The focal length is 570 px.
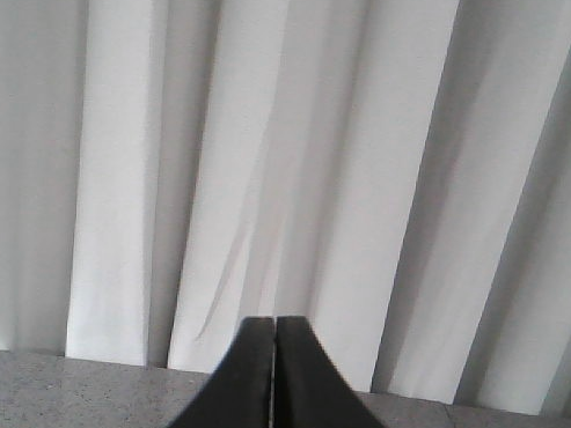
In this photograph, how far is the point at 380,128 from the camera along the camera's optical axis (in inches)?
26.02

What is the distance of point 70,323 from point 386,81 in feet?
1.619

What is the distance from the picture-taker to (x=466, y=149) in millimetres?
688

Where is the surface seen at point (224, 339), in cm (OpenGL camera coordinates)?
(-8.0, -16.4, -74.1)

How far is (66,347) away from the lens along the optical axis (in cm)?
74.6

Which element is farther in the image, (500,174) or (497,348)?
(497,348)

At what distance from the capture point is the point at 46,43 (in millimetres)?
637

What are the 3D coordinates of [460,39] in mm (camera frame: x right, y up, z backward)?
(199, 198, -658)

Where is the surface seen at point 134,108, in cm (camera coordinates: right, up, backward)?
(-16.4, 11.5, -62.0)

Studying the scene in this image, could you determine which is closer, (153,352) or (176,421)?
(176,421)

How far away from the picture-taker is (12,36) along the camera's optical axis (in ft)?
1.979

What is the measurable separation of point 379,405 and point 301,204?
30.0cm

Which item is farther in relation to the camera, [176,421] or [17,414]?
[17,414]

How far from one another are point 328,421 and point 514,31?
0.656 meters

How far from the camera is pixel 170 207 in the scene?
700 mm

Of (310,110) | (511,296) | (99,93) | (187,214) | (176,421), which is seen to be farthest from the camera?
(511,296)

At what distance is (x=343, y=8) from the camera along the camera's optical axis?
0.647 metres

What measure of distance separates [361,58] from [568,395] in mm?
592

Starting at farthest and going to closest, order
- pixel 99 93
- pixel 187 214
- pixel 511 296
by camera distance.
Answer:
pixel 511 296 → pixel 187 214 → pixel 99 93

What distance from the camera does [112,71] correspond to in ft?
2.007

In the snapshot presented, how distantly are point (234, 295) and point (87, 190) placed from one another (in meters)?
0.218

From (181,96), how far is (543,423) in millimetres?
672

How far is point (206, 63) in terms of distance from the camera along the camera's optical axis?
2.148ft
